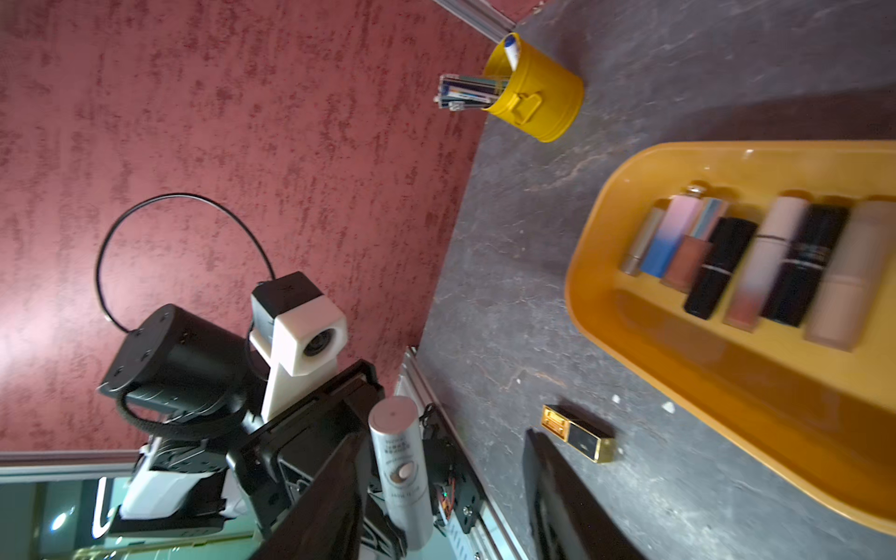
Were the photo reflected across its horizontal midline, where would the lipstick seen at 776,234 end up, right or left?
Right
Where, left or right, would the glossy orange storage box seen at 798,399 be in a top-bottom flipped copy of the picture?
Right
